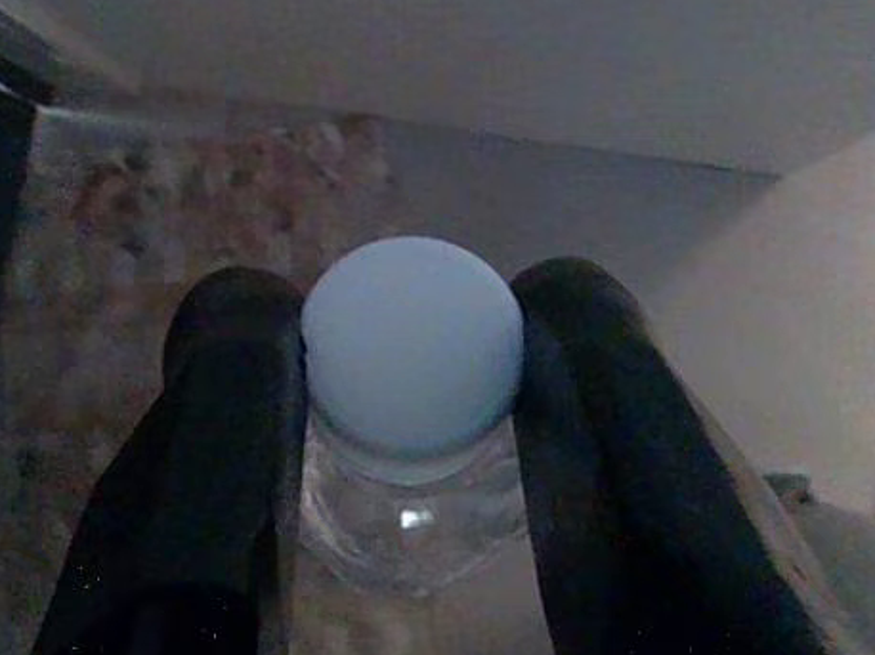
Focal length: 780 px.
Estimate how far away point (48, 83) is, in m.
0.691
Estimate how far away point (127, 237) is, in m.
0.688
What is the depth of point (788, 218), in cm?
61.1
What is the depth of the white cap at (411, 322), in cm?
9.2
